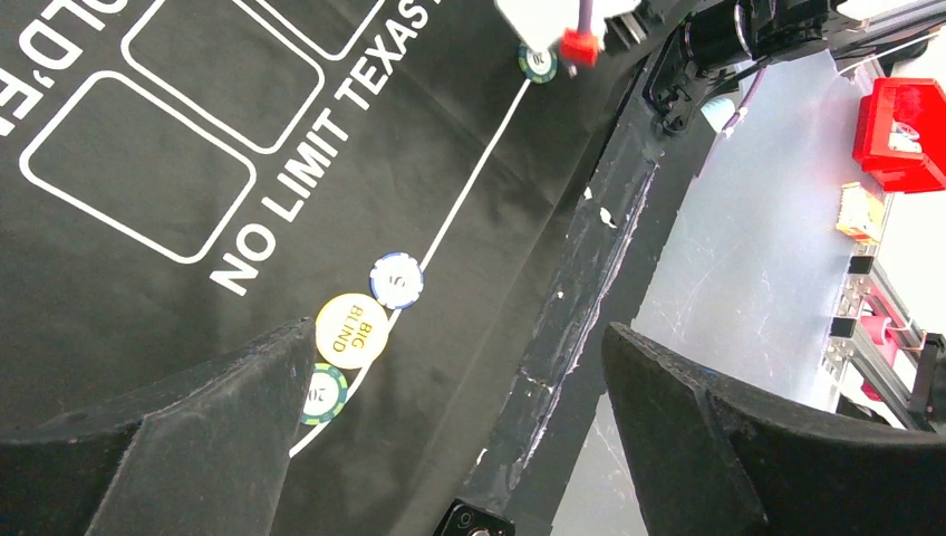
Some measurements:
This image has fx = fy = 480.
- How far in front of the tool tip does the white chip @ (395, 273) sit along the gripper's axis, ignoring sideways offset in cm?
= 13.6
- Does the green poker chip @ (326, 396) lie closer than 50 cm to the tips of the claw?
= Yes
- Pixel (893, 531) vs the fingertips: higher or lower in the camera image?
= Lower
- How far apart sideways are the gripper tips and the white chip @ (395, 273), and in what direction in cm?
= 4.6 to the left
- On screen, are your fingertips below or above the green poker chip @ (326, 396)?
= Above
